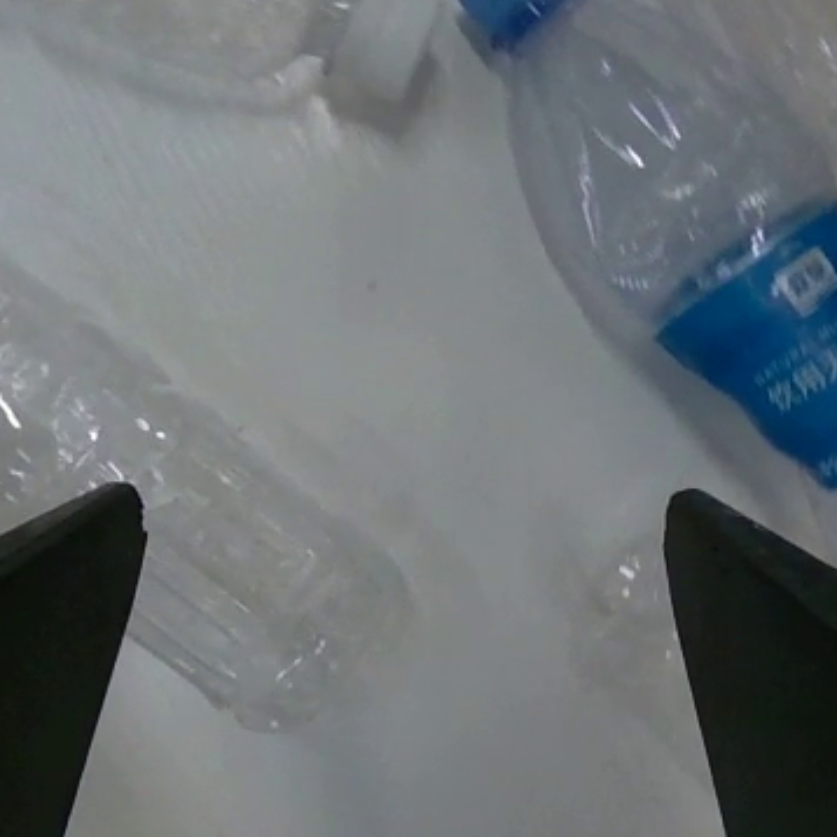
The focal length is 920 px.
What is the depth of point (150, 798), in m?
0.310
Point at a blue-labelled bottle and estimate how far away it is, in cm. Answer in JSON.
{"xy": [686, 204], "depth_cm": 24.7}
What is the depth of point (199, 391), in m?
0.292
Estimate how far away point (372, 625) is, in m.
0.308
